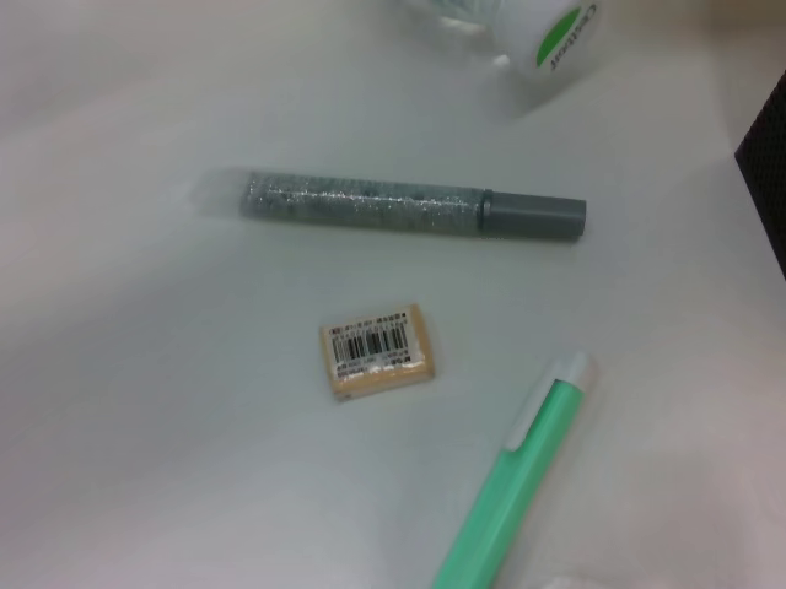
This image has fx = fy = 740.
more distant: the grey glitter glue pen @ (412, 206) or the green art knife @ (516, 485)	The grey glitter glue pen
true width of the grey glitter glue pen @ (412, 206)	0.016 metres
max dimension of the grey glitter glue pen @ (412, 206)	0.131 metres
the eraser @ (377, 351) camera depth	0.220 metres
